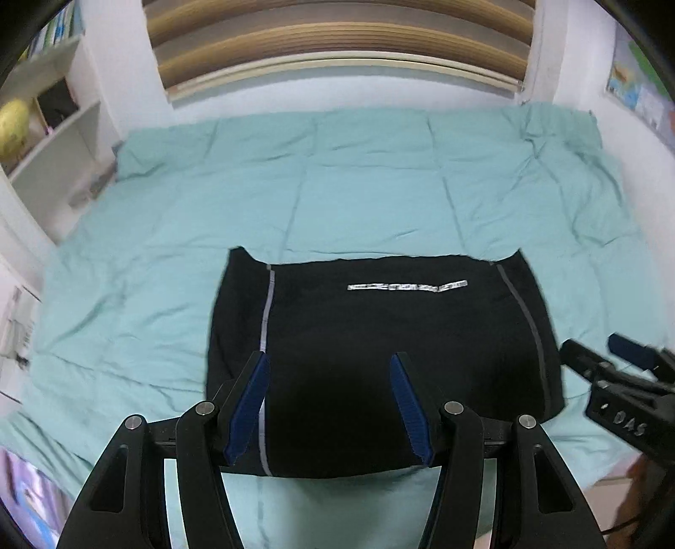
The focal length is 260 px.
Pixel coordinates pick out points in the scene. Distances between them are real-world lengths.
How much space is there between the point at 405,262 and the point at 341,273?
0.10 meters

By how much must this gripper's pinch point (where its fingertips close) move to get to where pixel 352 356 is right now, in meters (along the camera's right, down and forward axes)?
(0.020, 0.046, 0.158)

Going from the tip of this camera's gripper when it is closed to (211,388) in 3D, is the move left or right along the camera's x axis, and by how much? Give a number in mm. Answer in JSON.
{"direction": "left", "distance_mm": 151}

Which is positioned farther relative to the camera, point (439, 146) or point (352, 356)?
point (439, 146)

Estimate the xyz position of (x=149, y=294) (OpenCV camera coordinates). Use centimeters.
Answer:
(-37.0, 1.8, 42.8)

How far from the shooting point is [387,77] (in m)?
0.73

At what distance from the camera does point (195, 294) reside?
1.403 ft

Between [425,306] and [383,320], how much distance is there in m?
0.06

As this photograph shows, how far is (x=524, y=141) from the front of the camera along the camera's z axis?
694mm

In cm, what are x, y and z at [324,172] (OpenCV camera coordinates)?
(-2.6, -29.4, 64.0)

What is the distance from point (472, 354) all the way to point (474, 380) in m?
0.03

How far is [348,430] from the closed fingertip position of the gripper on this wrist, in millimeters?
164

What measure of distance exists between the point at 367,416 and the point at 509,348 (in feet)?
0.65

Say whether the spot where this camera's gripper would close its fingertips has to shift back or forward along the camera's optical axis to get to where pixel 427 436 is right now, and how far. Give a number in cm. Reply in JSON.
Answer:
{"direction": "back", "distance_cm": 6.5}

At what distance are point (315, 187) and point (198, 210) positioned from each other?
29.6cm

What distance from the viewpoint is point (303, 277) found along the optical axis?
367 millimetres

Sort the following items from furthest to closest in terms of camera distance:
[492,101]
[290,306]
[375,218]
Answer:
1. [492,101]
2. [375,218]
3. [290,306]

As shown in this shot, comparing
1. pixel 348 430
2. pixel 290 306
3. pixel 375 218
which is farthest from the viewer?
pixel 375 218

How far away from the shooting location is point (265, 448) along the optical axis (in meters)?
0.24

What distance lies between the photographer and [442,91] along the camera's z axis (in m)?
0.77

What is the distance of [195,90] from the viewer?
0.67 metres

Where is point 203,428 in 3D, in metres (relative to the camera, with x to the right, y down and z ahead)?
(-0.038, 0.042, 0.062)

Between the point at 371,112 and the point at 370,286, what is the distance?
2.665ft

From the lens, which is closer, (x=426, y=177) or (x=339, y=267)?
(x=339, y=267)

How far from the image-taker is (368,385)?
0.27 m

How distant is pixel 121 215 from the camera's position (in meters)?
0.58

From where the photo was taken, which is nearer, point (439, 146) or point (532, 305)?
point (532, 305)
